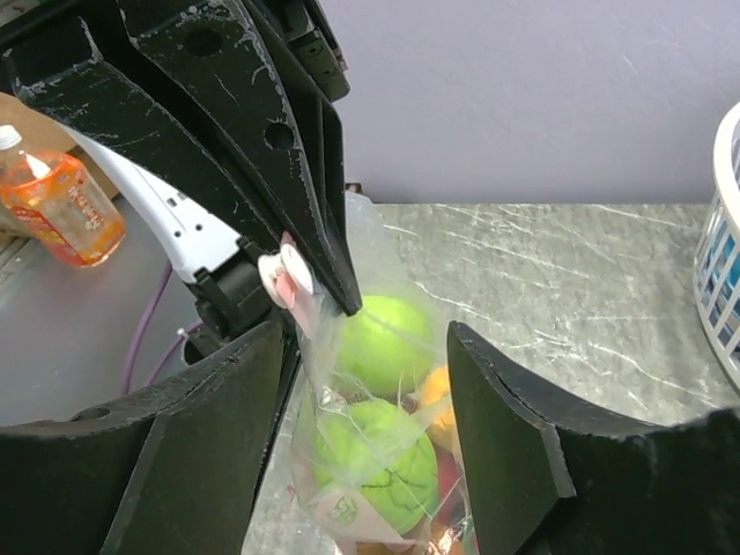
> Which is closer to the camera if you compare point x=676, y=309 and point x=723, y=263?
point x=723, y=263
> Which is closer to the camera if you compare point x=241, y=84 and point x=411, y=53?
point x=241, y=84
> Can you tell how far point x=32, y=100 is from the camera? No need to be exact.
about 9 cm
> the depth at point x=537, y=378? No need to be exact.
about 10 cm
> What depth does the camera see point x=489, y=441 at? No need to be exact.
about 9 cm
